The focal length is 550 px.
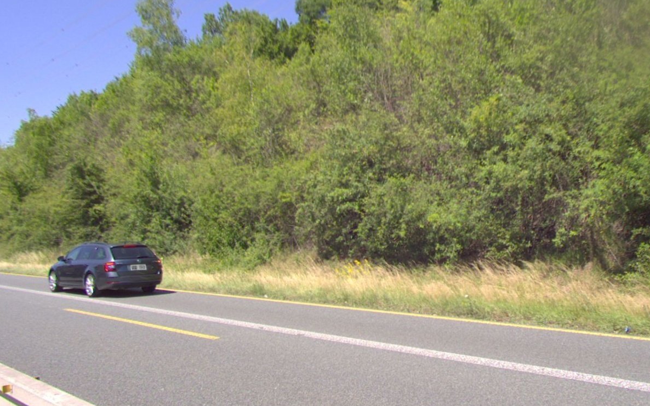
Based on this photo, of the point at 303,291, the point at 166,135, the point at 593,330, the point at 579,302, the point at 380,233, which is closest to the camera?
the point at 593,330

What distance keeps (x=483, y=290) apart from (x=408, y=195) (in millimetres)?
4750

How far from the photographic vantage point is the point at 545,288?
10.3m

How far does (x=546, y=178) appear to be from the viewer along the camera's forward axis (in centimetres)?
1240

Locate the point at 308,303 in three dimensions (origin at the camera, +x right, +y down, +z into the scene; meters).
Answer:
(-0.38, 2.31, 12.86)

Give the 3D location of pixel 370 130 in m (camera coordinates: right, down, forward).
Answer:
(1.41, -2.13, 16.76)

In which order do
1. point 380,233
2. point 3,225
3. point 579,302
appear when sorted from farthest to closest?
1. point 3,225
2. point 380,233
3. point 579,302

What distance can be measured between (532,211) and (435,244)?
2.75 meters

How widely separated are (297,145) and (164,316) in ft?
44.9

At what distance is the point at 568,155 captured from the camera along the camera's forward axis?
14.0m

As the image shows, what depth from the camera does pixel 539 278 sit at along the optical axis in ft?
35.7

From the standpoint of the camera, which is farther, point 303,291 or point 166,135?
point 166,135

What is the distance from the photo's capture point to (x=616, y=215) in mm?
10667

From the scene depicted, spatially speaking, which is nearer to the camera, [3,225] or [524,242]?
[524,242]

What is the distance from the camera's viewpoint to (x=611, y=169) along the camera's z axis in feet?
37.2

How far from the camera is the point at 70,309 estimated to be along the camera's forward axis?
12959 millimetres

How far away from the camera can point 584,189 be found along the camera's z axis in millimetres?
13916

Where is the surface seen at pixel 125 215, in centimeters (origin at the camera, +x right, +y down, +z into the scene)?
(-952, 61, 2735)

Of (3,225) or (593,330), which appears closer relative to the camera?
(593,330)

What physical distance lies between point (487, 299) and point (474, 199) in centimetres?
360

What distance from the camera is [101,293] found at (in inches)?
573

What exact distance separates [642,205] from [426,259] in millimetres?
5933

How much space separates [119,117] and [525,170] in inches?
1552
